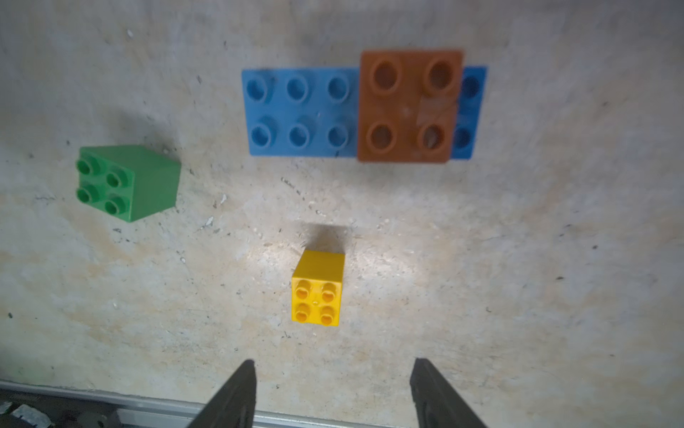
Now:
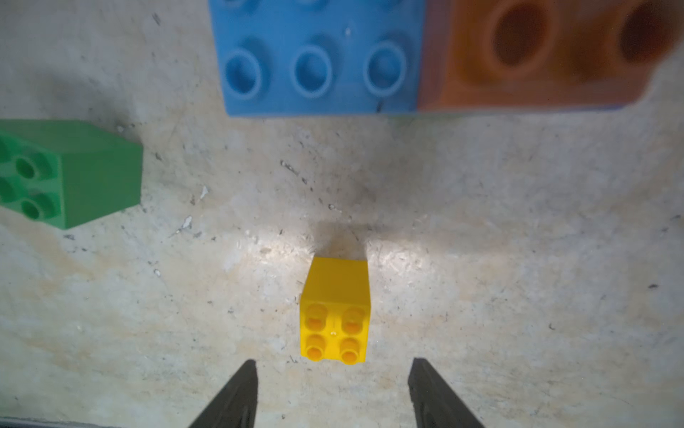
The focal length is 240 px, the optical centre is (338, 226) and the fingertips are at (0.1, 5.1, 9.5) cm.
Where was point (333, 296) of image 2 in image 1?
[316, 274]
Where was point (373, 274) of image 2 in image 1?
[349, 264]
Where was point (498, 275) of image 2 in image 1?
[444, 267]
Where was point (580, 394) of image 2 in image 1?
[516, 368]
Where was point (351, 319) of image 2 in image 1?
[327, 290]
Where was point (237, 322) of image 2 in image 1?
[243, 302]
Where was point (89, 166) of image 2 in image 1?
[149, 179]
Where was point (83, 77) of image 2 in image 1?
[143, 115]
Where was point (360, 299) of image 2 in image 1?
[335, 277]
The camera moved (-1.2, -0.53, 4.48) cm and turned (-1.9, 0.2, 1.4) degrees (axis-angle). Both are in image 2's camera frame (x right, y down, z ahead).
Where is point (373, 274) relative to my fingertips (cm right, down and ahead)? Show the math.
Same point in image 1: (349, 264)
Lens distortion: small
With the camera's turn undone = (349, 264) rotated by (1.9, -0.2, -1.4) degrees = (349, 256)
Shift in x = 349 - 373 = -24 px
Pixels from centre = 349 - 338 = 11 px
Depth = (focal length * move right - pixels from centre * move ahead) / shift = (240 * (-1.2) - 11 * 4.48) / (-24) = (-288 - 49.28) / (-24) = -337.28 / (-24) = 14.1 cm
Right of the camera ≈ 2.1 cm
Down from the camera ≈ 2.6 cm
From the fingertips = (right, down, depth) - fingertips = (2.1, 2.6, 14.1) - (0.1, 5.1, 9.5) = (2.0, -2.5, 4.6) cm
Would closing now pinch that exact spot? no
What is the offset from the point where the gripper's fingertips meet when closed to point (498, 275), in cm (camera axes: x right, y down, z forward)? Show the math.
Same point in image 1: (444, 267)
Lens distortion: small
With the camera's turn undone = (444, 267) rotated by (1.9, -0.2, -1.4) degrees = (443, 256)
Shift in x = 443 - 498 = -55 px
Pixels from centre = 443 - 338 = 105 px
Depth = (focal length * move right - pixels from centre * move ahead) / shift = (240 * (-1.2) - 105 * 4.48) / (-55) = (-288 - 470.4) / (-55) = -758.4 / (-55) = 13.8 cm
Right of the camera ≈ 9.2 cm
Down from the camera ≈ 2.6 cm
From the fingertips = (right, down, depth) - fingertips = (9.2, 2.6, 13.8) - (0.1, 5.1, 9.5) = (9.1, -2.5, 4.3) cm
Would closing now pinch that exact spot? no
